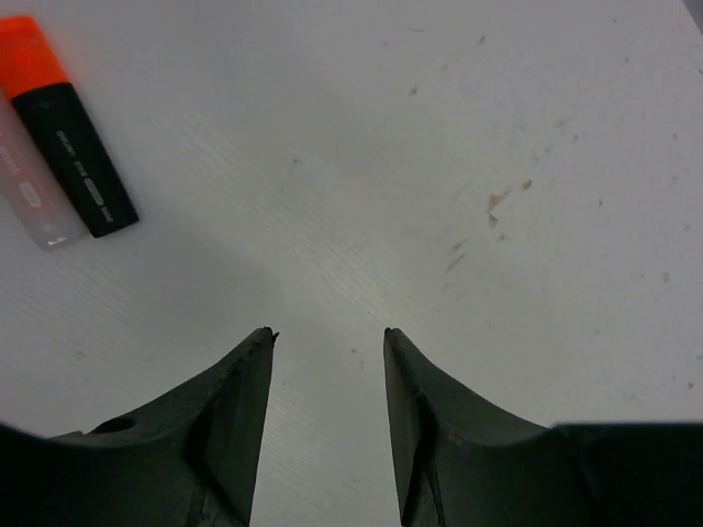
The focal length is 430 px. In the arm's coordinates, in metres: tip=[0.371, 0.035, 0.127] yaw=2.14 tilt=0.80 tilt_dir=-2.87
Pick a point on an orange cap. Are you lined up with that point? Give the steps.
Orange cap: pixel (30, 66)
Going straight down, the gripper lands at: (285, 290)
Error right in the picture ≈ -0.121 m
Error up in the picture ≈ 0.112 m
Picture right, in the arm's axes = (cos(yaw), sin(yaw)) = (cos(2.14), sin(2.14)) = (-0.539, 0.842)
Picture up, in the arm's axes = (-sin(yaw), cos(yaw)) = (-0.842, -0.539)
Move = error right · picture right + error up · picture up = -0.121 · (-0.539, 0.842) + 0.112 · (-0.842, -0.539) = (-0.029, -0.162) m
Target = tip + move = (0.371, 0.035) + (-0.029, -0.162) = (0.342, -0.127) m
Distance to move = √((-0.029)² + (-0.162)²) = 0.165 m
Lined up (within 0.02 m)? 0.165 ≥ 0.02, so no
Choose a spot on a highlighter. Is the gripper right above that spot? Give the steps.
Highlighter: pixel (37, 88)
Going straight down, the gripper lands at: (285, 290)
Error right in the picture ≈ -0.118 m
Error up in the picture ≈ 0.102 m
Picture right, in the arm's axes = (cos(yaw), sin(yaw)) = (cos(2.14), sin(2.14)) = (-0.539, 0.842)
Picture up, in the arm's axes = (-sin(yaw), cos(yaw)) = (-0.842, -0.539)
Move = error right · picture right + error up · picture up = -0.118 · (-0.539, 0.842) + 0.102 · (-0.842, -0.539) = (-0.022, -0.154) m
Target = tip + move = (0.371, 0.035) + (-0.022, -0.154) = (0.349, -0.119) m
Distance to move = √((-0.022)² + (-0.154)²) = 0.156 m
Lined up (within 0.02 m)? 0.156 ≥ 0.02, so no
